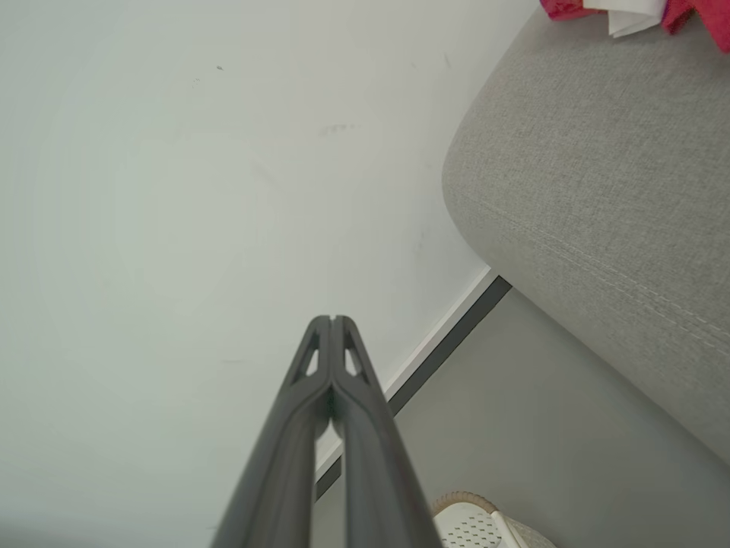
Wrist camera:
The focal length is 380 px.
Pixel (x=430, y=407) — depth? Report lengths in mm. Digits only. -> 747
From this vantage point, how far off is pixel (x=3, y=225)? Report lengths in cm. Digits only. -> 48.8
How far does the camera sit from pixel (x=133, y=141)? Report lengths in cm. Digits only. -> 49.1
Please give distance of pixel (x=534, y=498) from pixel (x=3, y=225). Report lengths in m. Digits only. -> 0.848
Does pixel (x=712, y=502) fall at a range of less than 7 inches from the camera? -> no
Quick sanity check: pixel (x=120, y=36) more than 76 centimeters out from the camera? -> no
